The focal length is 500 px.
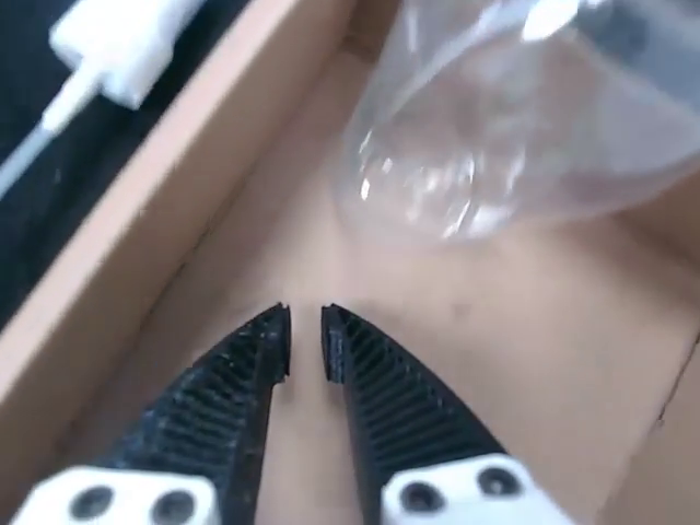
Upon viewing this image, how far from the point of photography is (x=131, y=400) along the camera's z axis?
5.20 inches

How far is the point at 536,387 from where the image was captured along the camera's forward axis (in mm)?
144

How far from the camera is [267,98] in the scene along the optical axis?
112mm

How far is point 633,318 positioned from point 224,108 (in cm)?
13.1

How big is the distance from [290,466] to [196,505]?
6.8cm

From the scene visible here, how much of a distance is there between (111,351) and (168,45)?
0.078 metres

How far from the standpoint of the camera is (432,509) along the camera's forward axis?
0.254 ft

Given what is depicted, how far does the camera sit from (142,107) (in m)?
0.135

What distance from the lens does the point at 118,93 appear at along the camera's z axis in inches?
4.90

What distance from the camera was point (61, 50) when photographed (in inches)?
4.76

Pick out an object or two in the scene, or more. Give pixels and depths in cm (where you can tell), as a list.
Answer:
- box (165, 218): 9.7 cm
- clear bottle (514, 143)

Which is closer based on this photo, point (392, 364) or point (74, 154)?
point (392, 364)

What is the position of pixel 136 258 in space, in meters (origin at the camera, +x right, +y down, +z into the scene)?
(-0.040, 0.000, 0.096)

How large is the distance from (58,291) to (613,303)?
0.474 feet

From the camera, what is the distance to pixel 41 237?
129 millimetres

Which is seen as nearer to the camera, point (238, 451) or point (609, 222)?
point (238, 451)

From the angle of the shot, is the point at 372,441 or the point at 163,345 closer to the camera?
the point at 372,441

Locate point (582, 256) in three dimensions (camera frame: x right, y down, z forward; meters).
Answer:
(0.072, 0.000, 0.150)
